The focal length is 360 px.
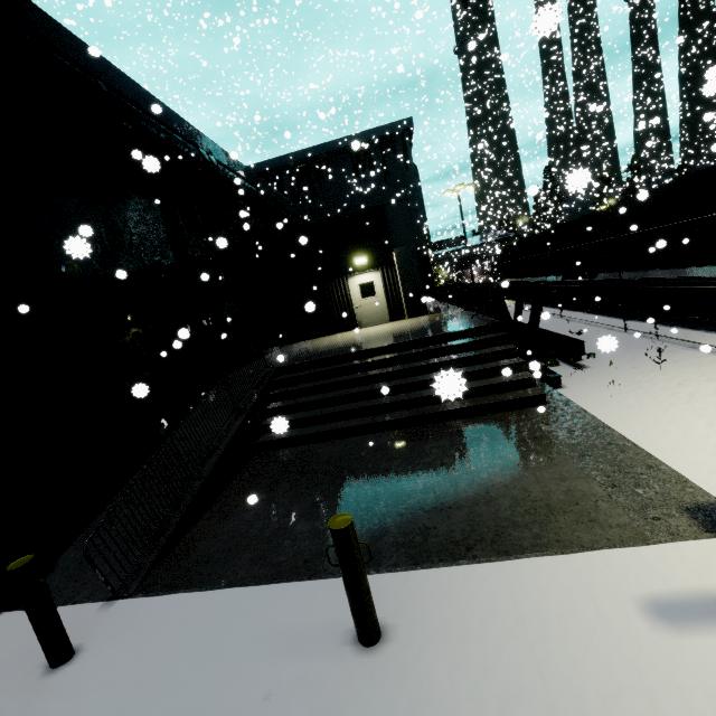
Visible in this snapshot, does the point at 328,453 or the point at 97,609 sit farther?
the point at 328,453

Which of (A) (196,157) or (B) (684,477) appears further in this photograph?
(A) (196,157)

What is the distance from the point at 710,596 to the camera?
2873 millimetres

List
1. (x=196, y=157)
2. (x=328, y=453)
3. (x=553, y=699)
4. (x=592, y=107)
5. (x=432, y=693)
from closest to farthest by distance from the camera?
1. (x=553, y=699)
2. (x=432, y=693)
3. (x=328, y=453)
4. (x=592, y=107)
5. (x=196, y=157)

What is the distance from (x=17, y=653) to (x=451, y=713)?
183 inches

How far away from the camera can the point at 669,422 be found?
5.86 m

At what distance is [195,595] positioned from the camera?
4.16 metres

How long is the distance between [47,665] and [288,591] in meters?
2.50

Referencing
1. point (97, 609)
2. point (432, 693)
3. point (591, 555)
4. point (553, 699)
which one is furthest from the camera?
point (97, 609)

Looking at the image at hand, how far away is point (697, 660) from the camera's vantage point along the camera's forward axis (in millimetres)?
2477

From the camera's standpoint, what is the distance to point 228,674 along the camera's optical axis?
3133mm

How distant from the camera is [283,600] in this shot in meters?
3.80

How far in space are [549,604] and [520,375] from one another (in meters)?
5.67

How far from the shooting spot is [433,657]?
9.49 feet

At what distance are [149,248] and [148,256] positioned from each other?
314 mm

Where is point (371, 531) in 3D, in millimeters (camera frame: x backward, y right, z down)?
(-4688, 183, 2278)

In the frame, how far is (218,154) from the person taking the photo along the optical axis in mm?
15531

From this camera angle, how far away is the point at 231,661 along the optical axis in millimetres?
3244

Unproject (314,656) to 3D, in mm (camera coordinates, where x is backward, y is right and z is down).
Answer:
(-3129, -376, 2606)

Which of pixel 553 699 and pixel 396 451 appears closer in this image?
pixel 553 699

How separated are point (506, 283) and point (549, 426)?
2.72 meters

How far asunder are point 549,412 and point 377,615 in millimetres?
5307

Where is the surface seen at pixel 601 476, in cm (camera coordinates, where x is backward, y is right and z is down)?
(-477, 324, 157)
